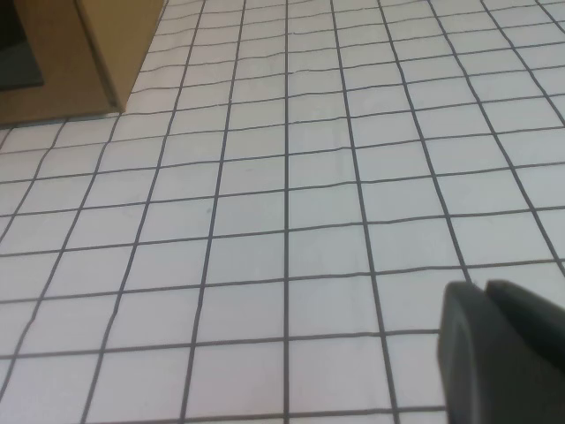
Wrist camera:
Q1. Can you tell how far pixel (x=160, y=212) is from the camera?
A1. 36 centimetres.

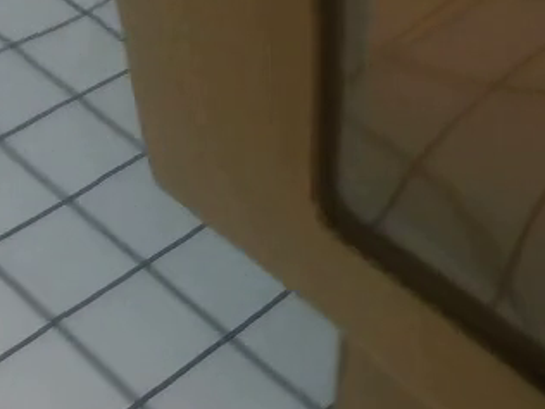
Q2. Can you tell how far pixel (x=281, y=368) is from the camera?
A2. 37 centimetres.

